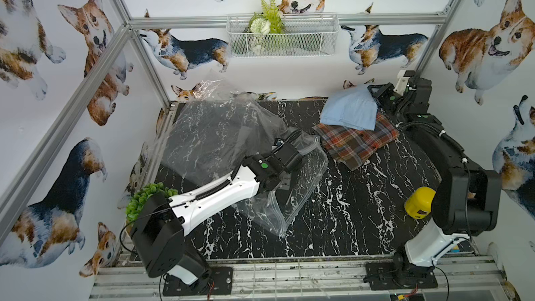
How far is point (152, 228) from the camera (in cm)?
46.0
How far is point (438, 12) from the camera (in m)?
0.942
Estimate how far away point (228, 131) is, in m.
1.120
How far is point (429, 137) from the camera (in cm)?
60.1
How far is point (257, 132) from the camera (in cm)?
97.0
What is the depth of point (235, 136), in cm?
110.3
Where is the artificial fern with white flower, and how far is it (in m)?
(265, 26), 0.829 m
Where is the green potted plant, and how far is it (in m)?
(158, 189), 0.759 m
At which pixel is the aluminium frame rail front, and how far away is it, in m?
(479, 275), 0.777 m
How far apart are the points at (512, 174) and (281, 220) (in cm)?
69.0
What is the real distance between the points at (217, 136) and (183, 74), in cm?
33.1
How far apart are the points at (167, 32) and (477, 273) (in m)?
1.349
